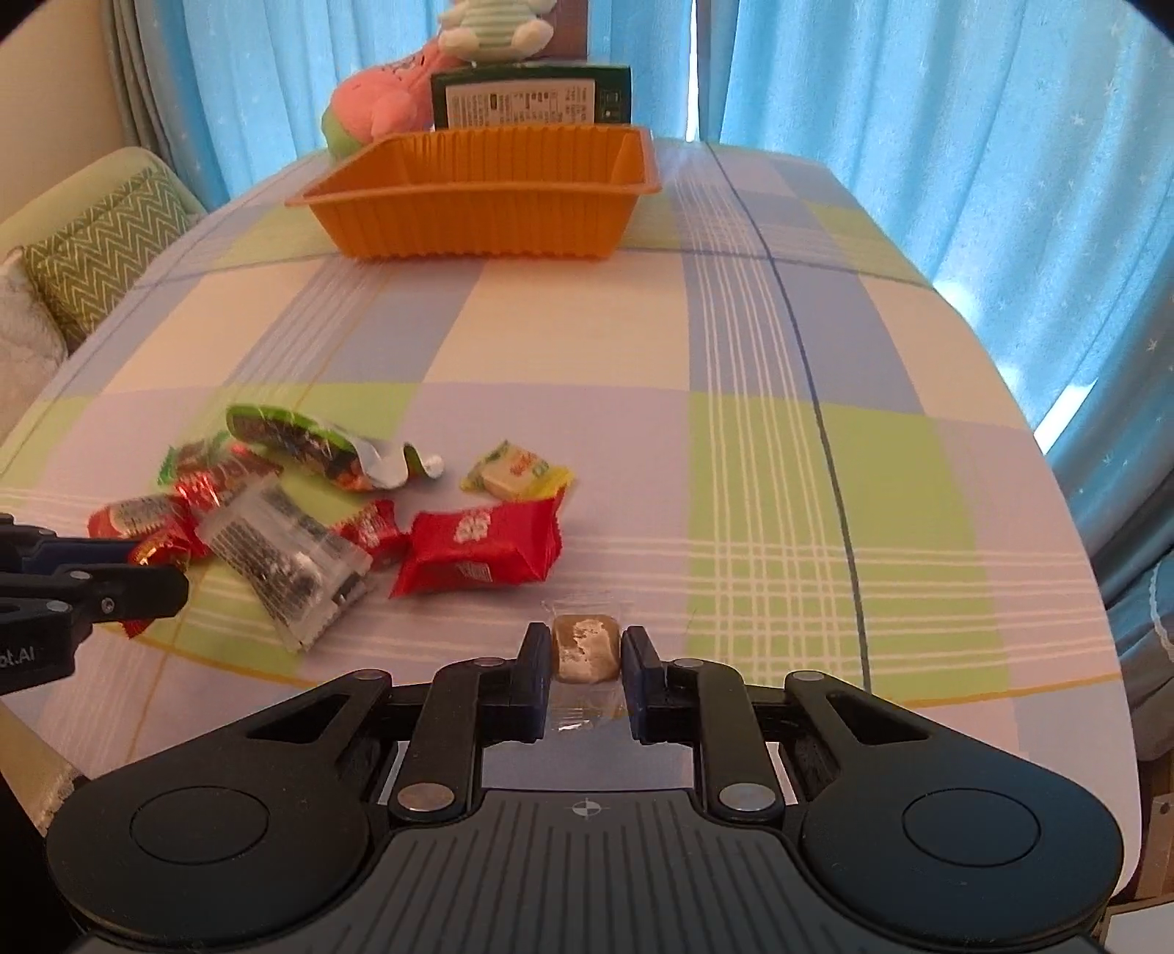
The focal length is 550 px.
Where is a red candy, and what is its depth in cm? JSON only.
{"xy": [507, 544], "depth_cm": 19.1}
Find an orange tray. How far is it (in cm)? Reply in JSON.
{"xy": [503, 190], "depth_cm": 31.0}
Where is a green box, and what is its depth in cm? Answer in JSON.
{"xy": [540, 91], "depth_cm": 42.8}
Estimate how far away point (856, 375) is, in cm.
30.1
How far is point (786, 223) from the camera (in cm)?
44.0
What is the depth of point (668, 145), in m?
0.604
